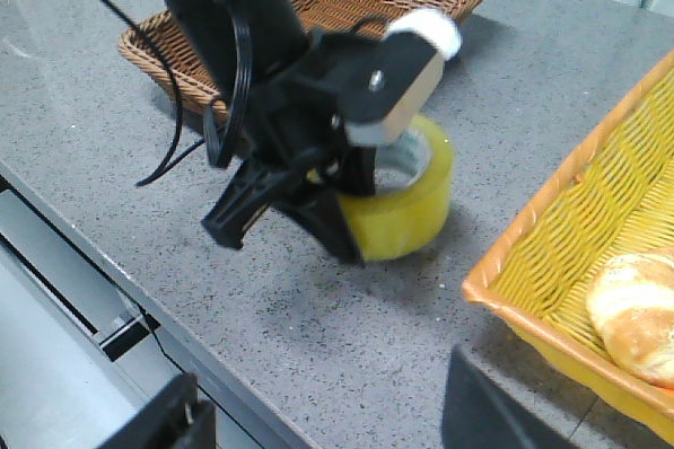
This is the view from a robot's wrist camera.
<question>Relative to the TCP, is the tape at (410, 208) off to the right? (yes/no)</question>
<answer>yes</answer>
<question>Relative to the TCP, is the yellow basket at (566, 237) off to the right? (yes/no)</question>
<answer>yes</answer>
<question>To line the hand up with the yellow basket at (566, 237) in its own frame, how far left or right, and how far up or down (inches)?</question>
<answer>6.4 right and 1.8 down</answer>
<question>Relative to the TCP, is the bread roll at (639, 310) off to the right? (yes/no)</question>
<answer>yes</answer>
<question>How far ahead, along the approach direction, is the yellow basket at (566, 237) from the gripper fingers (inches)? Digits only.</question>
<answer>10.1</answer>
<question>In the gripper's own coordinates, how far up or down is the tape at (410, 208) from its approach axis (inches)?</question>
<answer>0.9 down</answer>
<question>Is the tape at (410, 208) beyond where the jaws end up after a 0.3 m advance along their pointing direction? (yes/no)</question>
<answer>no</answer>
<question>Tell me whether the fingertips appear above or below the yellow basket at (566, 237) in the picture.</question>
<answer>below</answer>
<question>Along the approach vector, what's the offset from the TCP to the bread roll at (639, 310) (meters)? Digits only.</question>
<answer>0.184</answer>
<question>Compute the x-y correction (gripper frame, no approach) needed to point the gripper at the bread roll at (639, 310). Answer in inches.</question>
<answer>6.9 right and 2.6 down</answer>
